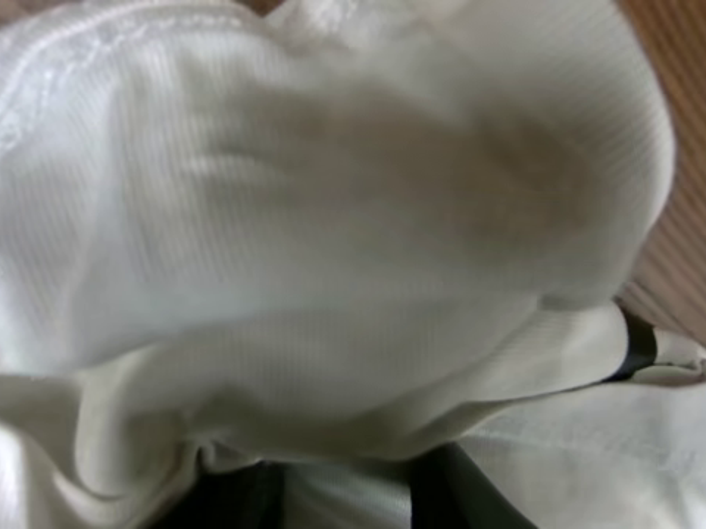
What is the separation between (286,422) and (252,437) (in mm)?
21

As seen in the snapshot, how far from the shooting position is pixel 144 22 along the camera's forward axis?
74 mm

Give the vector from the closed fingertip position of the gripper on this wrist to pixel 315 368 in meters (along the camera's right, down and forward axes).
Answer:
(-0.006, -0.012, 0.005)

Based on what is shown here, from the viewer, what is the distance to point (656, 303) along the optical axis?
0.394ft

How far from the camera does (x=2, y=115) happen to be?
72mm

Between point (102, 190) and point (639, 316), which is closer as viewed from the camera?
point (102, 190)

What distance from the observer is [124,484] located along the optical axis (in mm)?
91

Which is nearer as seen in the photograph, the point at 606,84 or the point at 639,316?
the point at 606,84

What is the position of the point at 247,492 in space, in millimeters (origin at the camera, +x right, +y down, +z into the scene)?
(-15, 32, 66)

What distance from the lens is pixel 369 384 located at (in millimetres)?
104

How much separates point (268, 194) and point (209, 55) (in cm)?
2.5

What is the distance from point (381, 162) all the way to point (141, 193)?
4.3 centimetres

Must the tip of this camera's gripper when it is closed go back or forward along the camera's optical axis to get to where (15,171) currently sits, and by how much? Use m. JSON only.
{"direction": "back", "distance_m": 0.020}

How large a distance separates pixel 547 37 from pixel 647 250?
5.5 centimetres

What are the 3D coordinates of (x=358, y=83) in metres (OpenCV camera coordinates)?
(0.001, -0.033, 0.087)

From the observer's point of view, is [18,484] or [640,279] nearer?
[18,484]

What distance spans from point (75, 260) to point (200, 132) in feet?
0.10

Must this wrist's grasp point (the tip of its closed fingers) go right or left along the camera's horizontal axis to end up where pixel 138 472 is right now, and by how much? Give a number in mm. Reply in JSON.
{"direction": "left", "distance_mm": 40}

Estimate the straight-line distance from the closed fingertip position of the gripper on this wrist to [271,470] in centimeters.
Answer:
1.7

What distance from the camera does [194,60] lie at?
7.8 cm

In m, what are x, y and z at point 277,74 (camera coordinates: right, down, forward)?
(-0.013, -0.033, 0.082)

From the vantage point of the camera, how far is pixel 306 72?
0.275 feet

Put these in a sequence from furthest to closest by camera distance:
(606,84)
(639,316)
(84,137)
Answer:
(639,316)
(606,84)
(84,137)

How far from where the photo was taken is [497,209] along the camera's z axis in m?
0.10

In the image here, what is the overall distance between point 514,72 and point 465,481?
7.5 cm

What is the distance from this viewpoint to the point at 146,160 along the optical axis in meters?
0.08

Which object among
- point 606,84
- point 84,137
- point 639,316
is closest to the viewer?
point 84,137
